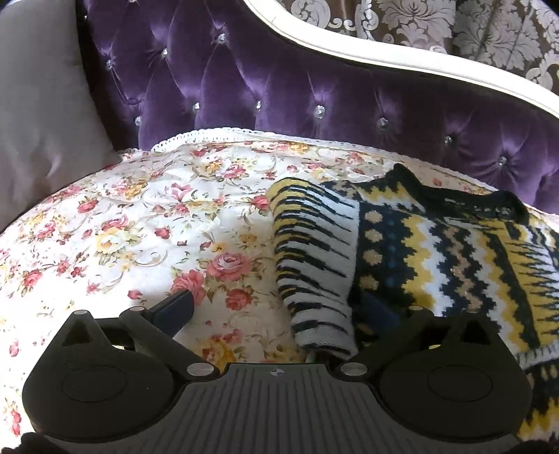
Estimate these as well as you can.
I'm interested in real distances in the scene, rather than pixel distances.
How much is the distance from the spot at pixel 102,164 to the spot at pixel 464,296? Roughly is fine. My estimate is 403 mm.
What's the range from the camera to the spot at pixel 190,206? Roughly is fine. Approximately 206 mm.
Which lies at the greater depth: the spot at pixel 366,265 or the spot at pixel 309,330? The spot at pixel 366,265 lies farther out.
